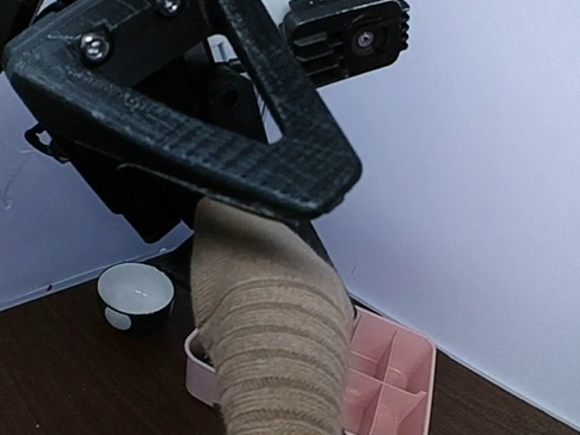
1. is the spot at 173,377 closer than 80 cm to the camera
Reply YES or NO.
YES
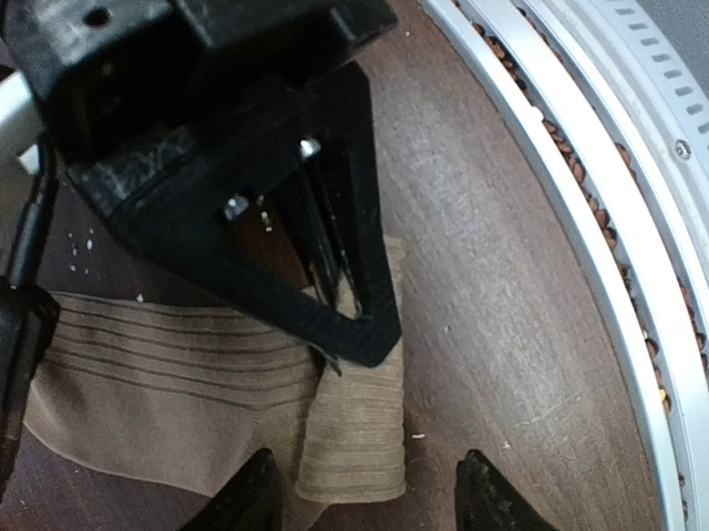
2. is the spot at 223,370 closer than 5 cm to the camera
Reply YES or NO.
NO
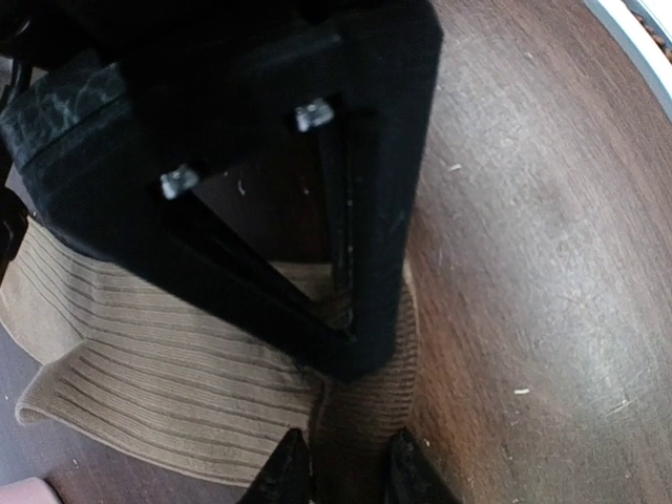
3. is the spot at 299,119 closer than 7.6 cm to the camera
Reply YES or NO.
YES
